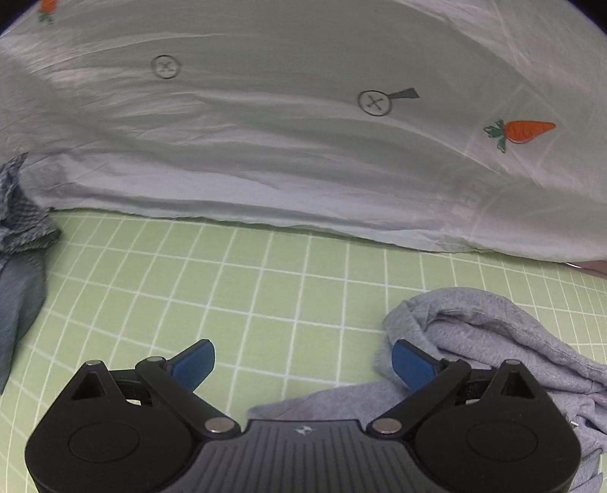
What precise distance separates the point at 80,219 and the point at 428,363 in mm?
420

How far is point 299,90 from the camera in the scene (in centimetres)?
20.0

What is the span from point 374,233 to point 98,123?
0.344 metres

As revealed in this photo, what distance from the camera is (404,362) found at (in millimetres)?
118

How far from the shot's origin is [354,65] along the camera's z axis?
0.556 ft

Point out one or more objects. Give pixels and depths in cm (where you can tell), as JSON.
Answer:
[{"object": "crumpled grey sweatshirt", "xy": [493, 341], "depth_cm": 19.5}, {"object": "blue-grey checked garment", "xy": [18, 227]}, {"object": "green grid mat", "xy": [227, 288], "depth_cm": 24.3}]

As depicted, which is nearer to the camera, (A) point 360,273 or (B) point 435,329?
(B) point 435,329

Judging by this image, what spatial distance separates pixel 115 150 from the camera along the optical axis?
0.875 ft

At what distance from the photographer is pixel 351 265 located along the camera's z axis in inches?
10.35

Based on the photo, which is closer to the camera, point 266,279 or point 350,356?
point 350,356

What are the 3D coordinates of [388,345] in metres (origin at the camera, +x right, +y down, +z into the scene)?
(0.068, 0.057, 0.217)

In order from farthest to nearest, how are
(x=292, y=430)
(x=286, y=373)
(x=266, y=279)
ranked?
(x=266, y=279) > (x=286, y=373) > (x=292, y=430)

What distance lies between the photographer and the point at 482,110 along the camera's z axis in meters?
0.172

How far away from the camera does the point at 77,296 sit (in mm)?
226

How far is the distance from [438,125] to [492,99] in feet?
0.189

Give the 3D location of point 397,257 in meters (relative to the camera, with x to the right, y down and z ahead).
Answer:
(0.093, -0.017, 0.271)

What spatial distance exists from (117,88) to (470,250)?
418 millimetres

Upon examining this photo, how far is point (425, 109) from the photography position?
0.189 meters
